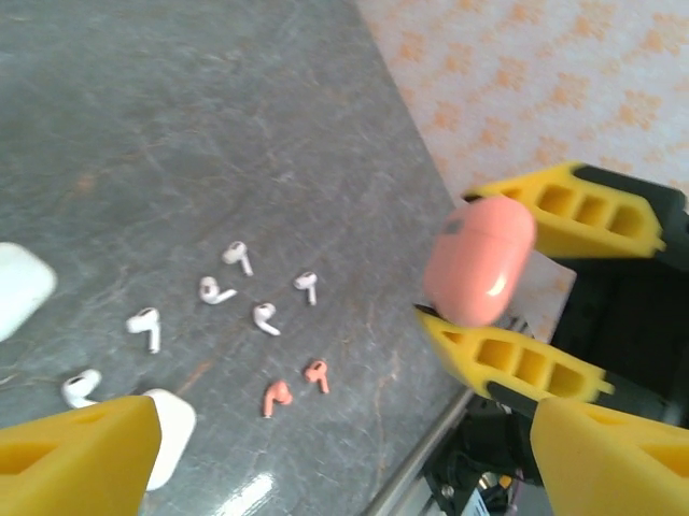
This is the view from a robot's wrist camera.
Query: Find the depth of the spot at pixel [134, 72]. Write numbers in words.
Result: Thirty-eight centimetres.
Query: the spot at pixel [188, 371] vs the spot at pixel [336, 288], which is further away
Result: The spot at pixel [336, 288].
Query: Checking: how far is the spot at pixel [522, 431] from the spot at pixel [134, 72]? Write numbers in words.
Result: Fifty-three centimetres.
Query: How far is the spot at pixel [458, 247] from where the picture was taken? Write numbers in words.
Result: Thirteen centimetres.
Query: I want to know how far the spot at pixel [536, 304] is from the camera. Write numbers in words.
Result: Seventy-five centimetres.
Query: Depth check: which is nearer the camera, the spot at pixel [522, 431] or the spot at pixel [20, 96]?
Result: The spot at pixel [20, 96].
